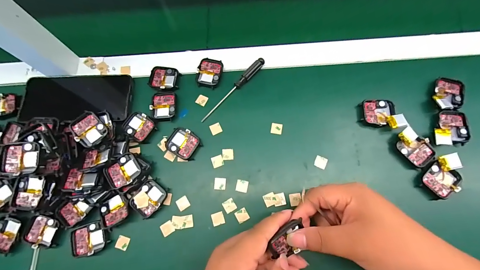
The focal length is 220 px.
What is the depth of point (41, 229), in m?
0.29
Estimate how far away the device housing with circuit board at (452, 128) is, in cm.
30.4
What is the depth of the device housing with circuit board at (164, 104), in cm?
33.5
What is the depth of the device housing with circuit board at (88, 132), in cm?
30.0
